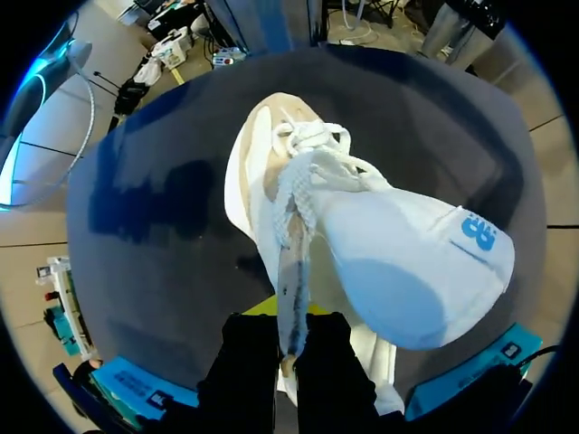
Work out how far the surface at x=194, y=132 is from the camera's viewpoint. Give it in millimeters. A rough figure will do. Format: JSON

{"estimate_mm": 256}

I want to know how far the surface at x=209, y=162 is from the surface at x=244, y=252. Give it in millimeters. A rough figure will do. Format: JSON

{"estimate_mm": 138}

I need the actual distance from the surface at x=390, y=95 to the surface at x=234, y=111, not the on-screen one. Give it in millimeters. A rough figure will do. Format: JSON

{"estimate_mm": 241}

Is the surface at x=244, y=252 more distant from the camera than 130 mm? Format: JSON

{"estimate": true}

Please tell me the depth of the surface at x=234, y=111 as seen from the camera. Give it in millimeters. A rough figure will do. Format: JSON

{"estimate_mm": 247}

